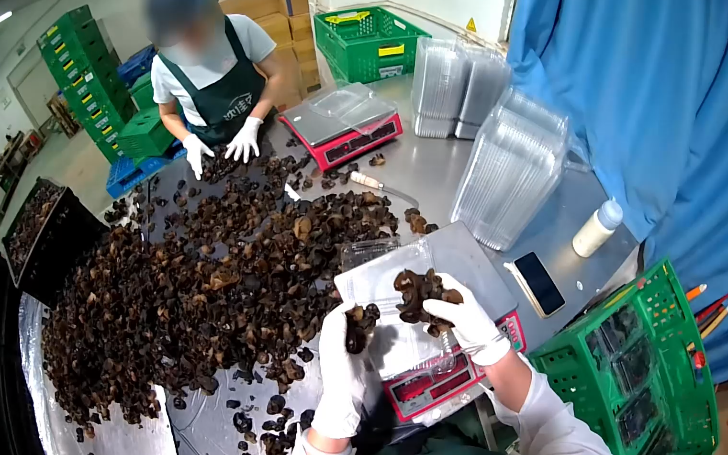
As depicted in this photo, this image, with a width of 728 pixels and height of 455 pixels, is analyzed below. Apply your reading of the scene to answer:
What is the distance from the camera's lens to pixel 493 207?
0.590 m

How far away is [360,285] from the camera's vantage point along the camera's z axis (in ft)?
1.782

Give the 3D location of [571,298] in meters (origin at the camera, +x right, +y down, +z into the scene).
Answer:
(0.524, 0.172, 0.596)

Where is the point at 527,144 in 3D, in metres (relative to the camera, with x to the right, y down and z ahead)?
(0.328, -0.172, 0.515)

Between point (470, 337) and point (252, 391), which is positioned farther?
point (252, 391)

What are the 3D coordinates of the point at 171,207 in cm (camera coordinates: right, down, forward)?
(-64.6, -7.7, 83.7)

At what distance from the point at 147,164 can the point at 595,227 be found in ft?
9.488

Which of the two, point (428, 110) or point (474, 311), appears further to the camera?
point (428, 110)

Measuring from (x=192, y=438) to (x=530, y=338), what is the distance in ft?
2.743

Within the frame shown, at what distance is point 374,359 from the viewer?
1.564 feet

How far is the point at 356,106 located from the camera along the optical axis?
2.805 ft

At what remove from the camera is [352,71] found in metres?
1.173

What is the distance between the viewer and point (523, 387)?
0.320m

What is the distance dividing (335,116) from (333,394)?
72.6 cm

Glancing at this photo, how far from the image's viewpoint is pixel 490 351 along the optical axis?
0.346 meters

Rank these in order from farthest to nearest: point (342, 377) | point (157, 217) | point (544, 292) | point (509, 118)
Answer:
point (157, 217) > point (544, 292) > point (509, 118) > point (342, 377)

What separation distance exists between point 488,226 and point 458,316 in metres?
0.338

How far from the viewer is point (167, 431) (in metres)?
0.464

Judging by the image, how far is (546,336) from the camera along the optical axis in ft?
1.884

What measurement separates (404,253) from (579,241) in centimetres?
49.6

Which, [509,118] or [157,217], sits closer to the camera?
[509,118]

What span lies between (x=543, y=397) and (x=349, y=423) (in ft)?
0.892

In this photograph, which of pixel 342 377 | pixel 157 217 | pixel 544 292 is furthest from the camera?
pixel 157 217
